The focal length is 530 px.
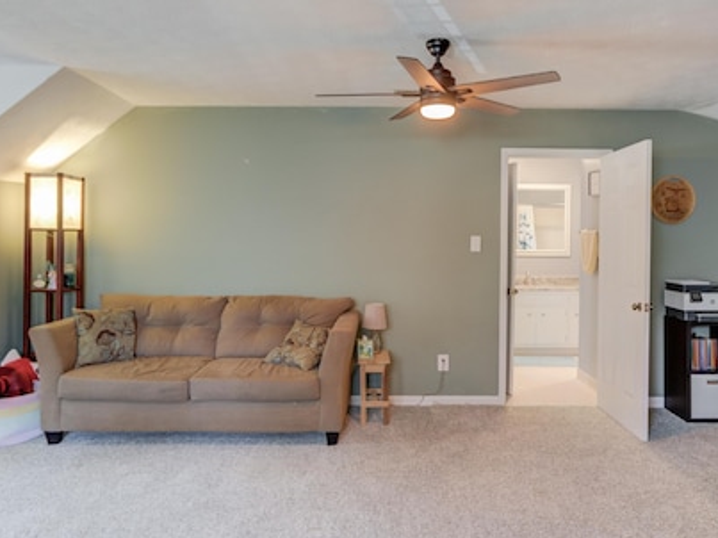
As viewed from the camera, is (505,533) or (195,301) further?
(195,301)

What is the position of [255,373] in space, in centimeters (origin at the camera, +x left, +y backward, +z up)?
(67, -356, -68)

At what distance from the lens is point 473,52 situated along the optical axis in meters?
2.90

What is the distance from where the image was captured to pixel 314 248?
14.3ft

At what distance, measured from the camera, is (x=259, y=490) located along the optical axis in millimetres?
2920

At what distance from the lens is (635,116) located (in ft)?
13.6

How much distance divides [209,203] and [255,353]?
131 cm

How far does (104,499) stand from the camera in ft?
9.45

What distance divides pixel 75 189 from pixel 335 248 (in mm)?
2079

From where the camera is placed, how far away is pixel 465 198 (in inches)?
167

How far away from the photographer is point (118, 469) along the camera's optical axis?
3.25m

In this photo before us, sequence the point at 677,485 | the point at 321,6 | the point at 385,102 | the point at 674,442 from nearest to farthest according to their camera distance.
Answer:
1. the point at 321,6
2. the point at 677,485
3. the point at 674,442
4. the point at 385,102

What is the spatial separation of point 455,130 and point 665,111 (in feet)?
5.66

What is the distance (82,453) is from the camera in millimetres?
3486

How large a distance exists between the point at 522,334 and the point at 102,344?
4.16 meters

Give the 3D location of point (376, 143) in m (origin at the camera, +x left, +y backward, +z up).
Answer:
(-0.16, -4.27, 1.03)

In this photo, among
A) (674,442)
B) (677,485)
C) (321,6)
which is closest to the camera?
(321,6)

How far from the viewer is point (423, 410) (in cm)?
416

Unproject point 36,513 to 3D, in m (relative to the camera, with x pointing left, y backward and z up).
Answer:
(1.57, -2.75, -1.19)

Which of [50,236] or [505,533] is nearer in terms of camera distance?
[505,533]

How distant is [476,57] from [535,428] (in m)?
2.53

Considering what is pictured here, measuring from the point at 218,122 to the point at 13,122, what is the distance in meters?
1.38

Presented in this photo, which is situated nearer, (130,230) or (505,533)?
(505,533)
